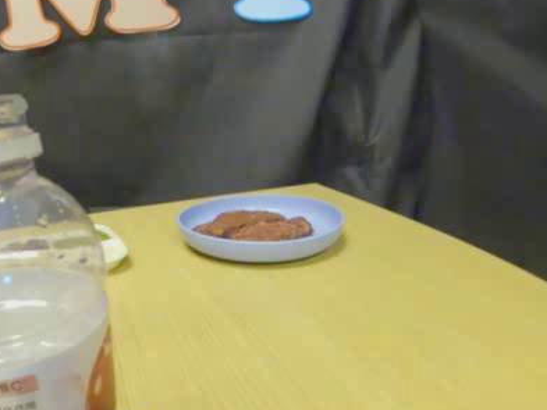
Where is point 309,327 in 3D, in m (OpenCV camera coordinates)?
(0.031, 0.098, 0.326)

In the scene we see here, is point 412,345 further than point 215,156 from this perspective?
No

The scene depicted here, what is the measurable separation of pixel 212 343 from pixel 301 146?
1.951ft

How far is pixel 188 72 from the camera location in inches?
31.10

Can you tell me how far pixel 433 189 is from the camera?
36.65 inches

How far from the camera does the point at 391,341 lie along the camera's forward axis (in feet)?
1.02

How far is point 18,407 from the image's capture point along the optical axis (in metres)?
0.08

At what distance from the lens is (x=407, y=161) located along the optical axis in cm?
89.9

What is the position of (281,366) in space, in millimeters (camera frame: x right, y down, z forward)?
(12, 112, 274)

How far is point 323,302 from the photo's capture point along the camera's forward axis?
0.37m

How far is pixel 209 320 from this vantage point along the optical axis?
1.070 feet

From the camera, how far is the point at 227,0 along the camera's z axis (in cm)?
79.5

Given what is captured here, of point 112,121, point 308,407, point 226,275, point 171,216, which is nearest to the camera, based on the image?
point 308,407

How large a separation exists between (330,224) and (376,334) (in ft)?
0.70

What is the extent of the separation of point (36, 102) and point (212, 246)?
505mm

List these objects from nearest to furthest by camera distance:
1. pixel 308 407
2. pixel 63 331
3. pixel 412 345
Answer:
pixel 63 331 → pixel 308 407 → pixel 412 345

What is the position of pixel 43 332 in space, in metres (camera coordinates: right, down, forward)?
(-0.048, 0.032, 0.085)

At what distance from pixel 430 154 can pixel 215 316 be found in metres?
0.73

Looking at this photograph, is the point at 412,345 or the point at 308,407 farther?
the point at 412,345

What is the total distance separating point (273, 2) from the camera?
0.81 m

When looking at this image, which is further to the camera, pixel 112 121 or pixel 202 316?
pixel 112 121

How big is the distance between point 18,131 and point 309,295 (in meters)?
0.32

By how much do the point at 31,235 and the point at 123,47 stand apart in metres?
0.76
